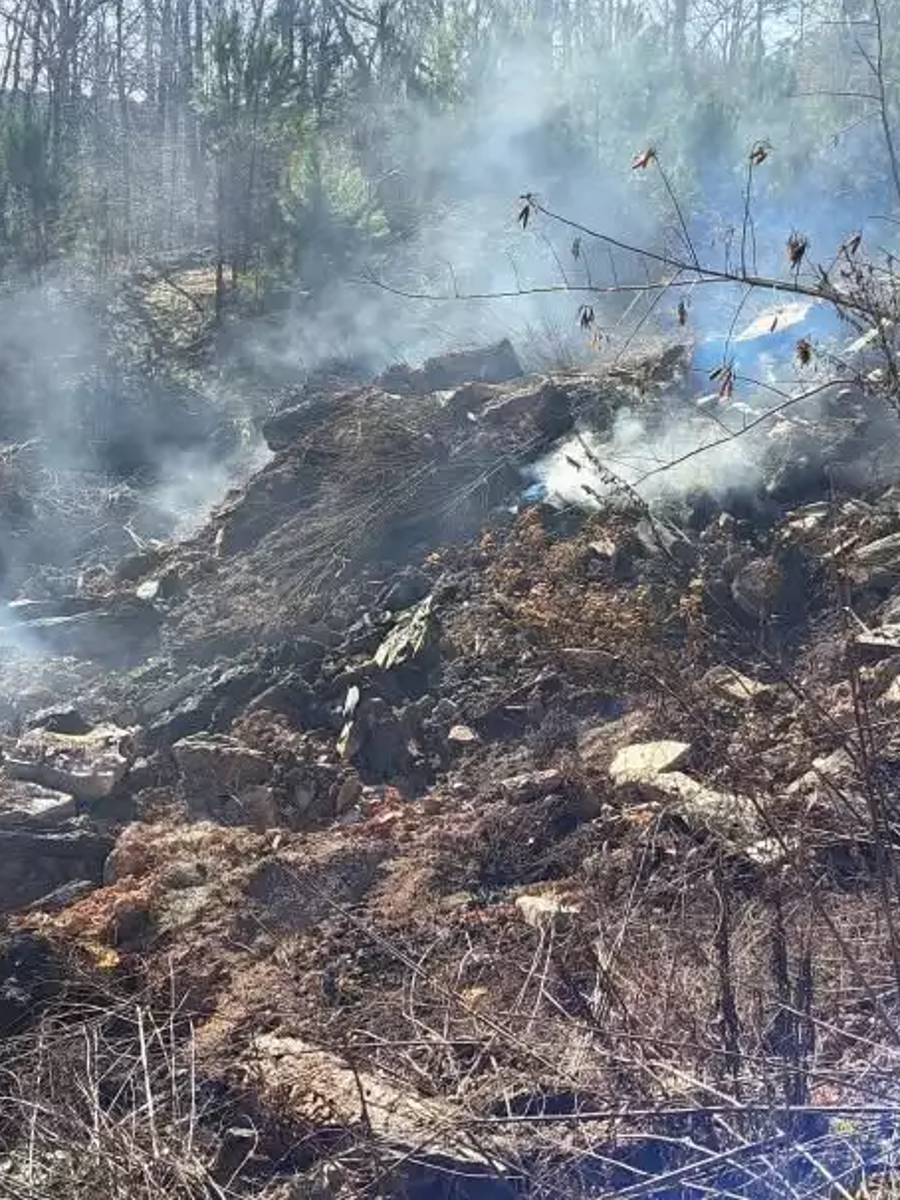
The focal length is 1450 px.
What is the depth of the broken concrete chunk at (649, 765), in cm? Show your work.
Endpoints: (608, 767), (690, 756)
Actual size ≈ 33.6 cm
Apparent size = √((690 − 608)² + (767 − 756)²) = 83 px
Distance from the camera = focal length × actual size / apparent size = 1450 × 33.6 / 83 = 587.0 cm
